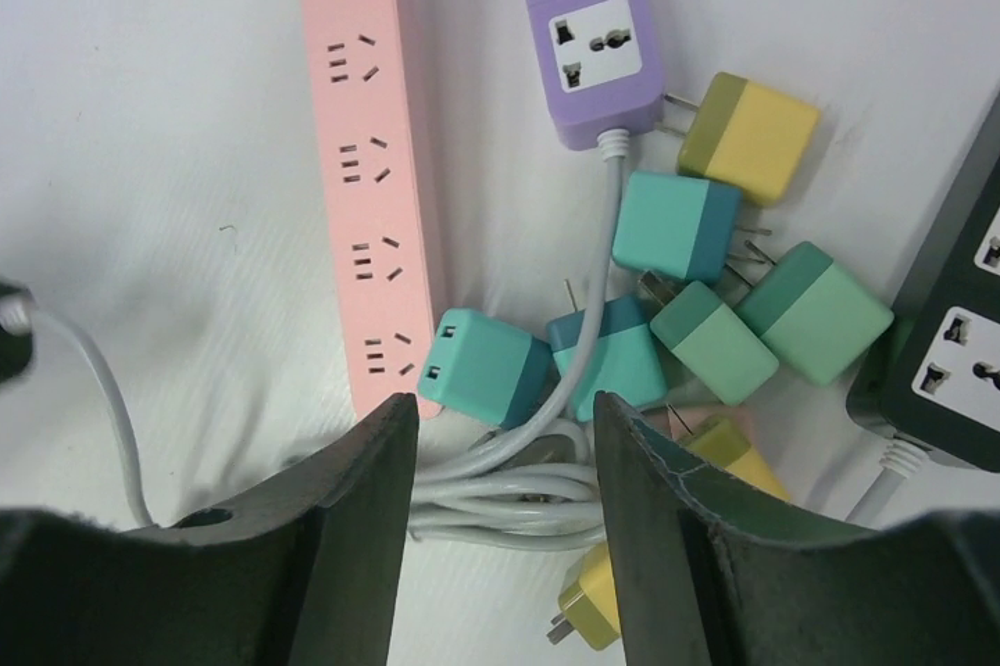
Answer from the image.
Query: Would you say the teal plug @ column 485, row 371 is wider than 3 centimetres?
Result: yes
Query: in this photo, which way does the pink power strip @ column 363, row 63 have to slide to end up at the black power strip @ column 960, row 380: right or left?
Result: right
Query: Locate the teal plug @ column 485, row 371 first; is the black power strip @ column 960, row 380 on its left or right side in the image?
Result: right
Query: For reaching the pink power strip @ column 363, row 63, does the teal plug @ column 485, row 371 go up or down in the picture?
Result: up
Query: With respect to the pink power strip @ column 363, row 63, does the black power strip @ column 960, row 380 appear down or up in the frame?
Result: down
